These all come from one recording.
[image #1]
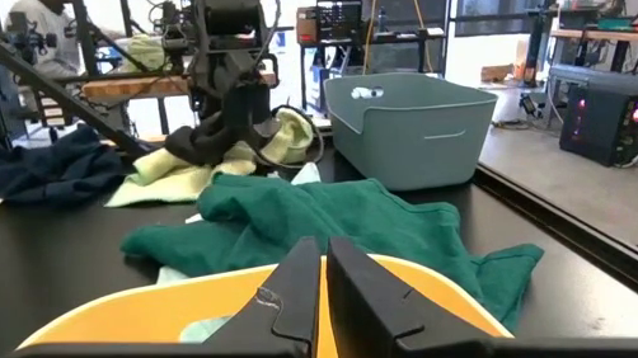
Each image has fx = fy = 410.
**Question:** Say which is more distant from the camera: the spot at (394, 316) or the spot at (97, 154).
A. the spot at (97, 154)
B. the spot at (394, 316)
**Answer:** A.

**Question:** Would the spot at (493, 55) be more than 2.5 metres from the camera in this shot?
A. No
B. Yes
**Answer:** B.

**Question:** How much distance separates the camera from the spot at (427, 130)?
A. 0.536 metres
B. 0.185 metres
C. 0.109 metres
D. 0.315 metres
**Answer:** A.

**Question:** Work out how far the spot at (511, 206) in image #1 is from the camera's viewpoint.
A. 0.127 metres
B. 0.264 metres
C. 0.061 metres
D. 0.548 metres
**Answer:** D.

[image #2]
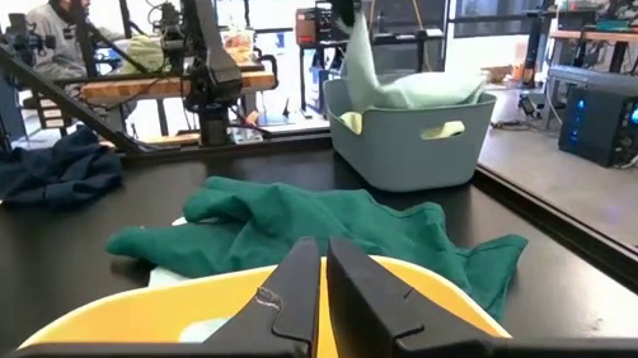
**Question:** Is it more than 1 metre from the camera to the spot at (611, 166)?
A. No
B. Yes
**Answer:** B.

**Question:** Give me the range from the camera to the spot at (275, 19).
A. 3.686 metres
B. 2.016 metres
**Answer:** A.

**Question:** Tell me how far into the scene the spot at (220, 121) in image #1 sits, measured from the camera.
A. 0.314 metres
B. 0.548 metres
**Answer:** B.

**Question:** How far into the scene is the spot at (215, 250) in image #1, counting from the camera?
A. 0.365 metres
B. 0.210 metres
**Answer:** A.

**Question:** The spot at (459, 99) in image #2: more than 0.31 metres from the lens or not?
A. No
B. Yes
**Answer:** B.

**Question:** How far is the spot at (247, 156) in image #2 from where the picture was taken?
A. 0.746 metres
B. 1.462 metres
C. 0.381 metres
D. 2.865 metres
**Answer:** A.

